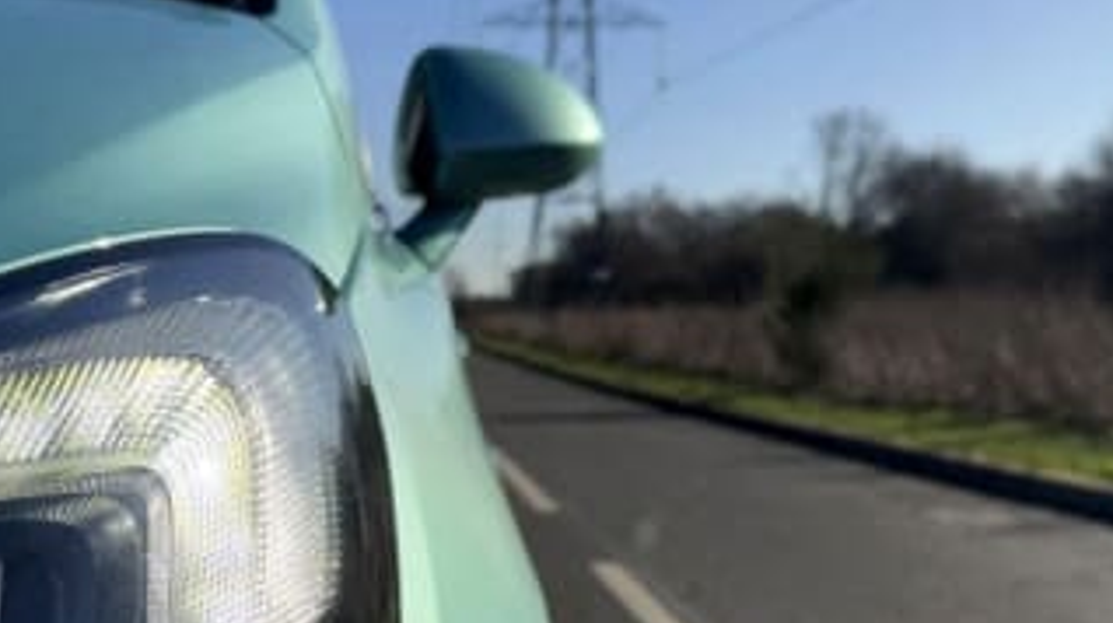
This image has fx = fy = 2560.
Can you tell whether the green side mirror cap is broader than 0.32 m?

No.

